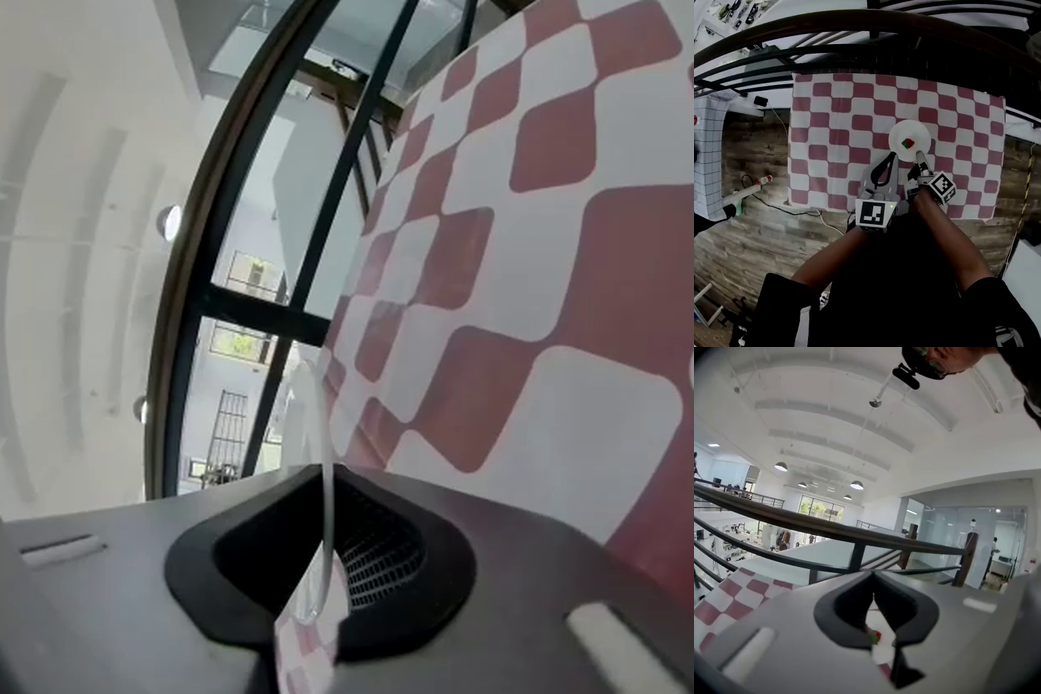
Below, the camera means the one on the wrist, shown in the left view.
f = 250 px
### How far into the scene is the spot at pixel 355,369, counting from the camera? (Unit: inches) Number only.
11

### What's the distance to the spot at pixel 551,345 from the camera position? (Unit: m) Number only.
0.11

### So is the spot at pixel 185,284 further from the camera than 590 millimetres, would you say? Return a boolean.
False

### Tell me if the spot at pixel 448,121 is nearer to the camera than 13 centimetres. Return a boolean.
False

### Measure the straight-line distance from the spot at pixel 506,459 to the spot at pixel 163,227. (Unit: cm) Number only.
382

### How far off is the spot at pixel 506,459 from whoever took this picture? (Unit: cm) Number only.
11

